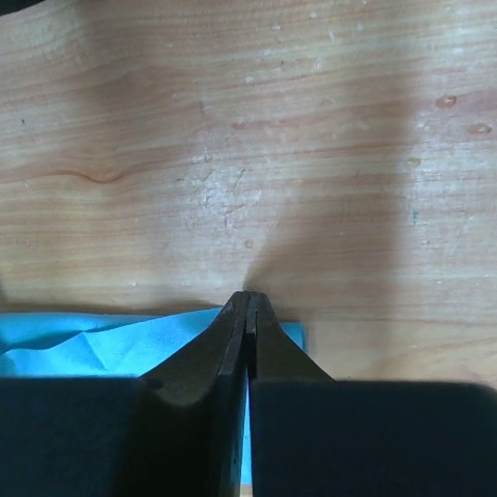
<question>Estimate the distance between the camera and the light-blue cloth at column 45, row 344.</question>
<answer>6.6in.</answer>
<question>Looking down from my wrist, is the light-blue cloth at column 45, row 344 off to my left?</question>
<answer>Yes.</answer>
